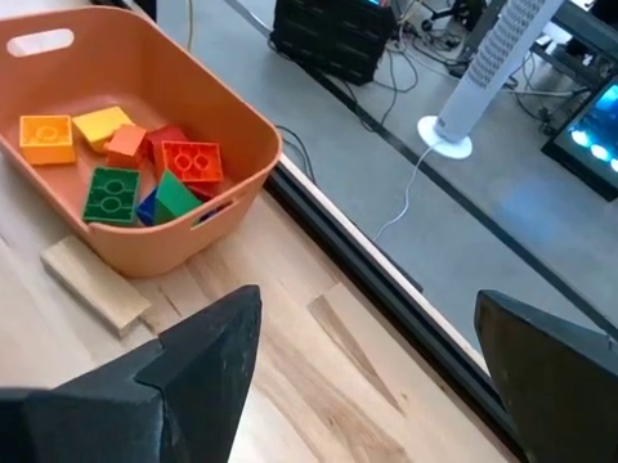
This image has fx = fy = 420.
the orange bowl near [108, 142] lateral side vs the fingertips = left
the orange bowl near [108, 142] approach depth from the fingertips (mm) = 235
